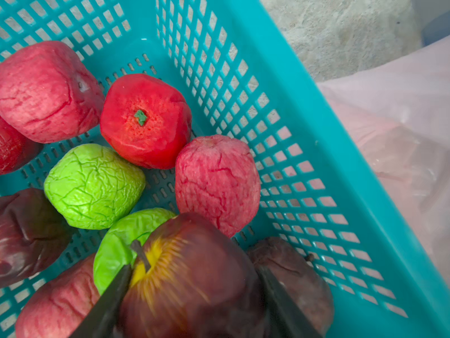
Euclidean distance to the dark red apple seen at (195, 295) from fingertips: 3.3 cm.
